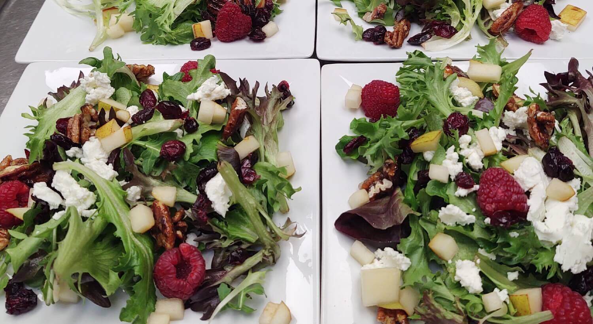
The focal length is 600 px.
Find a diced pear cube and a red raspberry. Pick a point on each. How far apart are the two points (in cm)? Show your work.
Diced pear cube: at (380, 286), depth ≈ 23.6 cm
Red raspberry: at (180, 271), depth ≈ 24.3 cm
Gap in the image plane ≈ 8.0 cm
Depth gap = 24.3 − 23.6 = 0.7 cm
Distance = √(gap in the image plane² + depth gap²) = √(8.0² + 0.7²) = 8.0 cm
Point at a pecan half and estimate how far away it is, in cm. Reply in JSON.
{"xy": [539, 125], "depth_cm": 25.6}
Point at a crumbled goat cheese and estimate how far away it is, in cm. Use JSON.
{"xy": [389, 260], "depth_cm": 24.4}
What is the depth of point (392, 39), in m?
0.333
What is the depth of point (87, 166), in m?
0.255
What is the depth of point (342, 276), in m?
0.247
